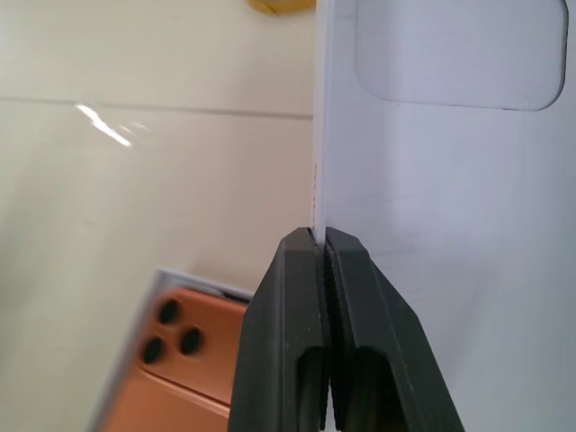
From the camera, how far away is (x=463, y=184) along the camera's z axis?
0.11 m

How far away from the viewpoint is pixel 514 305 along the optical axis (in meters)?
0.10

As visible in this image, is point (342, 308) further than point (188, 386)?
No

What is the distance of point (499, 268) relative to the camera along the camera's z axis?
0.337ft

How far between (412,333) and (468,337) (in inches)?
1.88

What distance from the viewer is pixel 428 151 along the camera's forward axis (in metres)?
0.12

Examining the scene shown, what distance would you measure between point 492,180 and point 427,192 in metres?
0.03

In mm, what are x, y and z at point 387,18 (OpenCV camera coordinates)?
(36, -69, 122)

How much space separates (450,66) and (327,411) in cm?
11.7

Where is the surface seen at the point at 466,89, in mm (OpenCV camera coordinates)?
(64, -44, 123)

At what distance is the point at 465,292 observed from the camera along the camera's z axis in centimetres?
10.0

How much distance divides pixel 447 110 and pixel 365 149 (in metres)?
0.04

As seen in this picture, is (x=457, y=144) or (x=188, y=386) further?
(x=188, y=386)

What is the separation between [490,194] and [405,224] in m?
0.04

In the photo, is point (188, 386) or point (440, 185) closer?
point (440, 185)

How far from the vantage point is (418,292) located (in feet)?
0.32

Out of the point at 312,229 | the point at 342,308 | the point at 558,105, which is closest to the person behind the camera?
the point at 342,308

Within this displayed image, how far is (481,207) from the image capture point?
0.11 m

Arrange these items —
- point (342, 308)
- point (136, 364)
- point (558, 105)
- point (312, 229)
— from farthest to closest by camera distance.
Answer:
point (136, 364), point (558, 105), point (312, 229), point (342, 308)

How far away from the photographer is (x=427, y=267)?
101mm

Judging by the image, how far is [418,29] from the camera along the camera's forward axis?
0.12 meters

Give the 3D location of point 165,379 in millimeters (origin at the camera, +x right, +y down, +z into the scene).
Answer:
(-58, 81, 174)

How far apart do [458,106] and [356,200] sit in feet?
0.17
